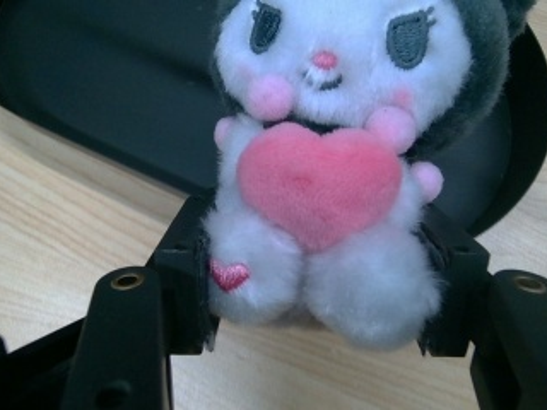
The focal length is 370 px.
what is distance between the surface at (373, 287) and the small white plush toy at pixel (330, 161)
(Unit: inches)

Looks like 1 in.

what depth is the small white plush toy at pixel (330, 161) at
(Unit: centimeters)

6 cm, roughly.

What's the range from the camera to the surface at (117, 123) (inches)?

The depth is 8 in.

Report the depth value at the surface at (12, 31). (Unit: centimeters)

The surface at (12, 31) sits about 21 cm away.

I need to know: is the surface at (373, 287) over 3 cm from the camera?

Yes.

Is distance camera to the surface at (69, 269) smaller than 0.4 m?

Yes.

